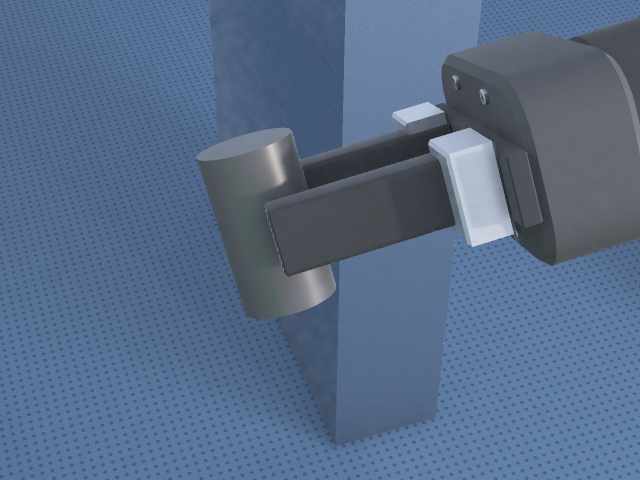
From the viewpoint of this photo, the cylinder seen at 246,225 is 0.36 m away.
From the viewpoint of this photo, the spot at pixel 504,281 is 2.17 m away.
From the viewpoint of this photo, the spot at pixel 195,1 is 2.84 m away.
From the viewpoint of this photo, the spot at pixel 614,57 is 0.36 m away.
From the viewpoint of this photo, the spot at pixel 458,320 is 2.10 m away.
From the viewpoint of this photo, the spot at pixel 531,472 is 1.86 m away.
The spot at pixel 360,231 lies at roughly 0.35 m from the camera.
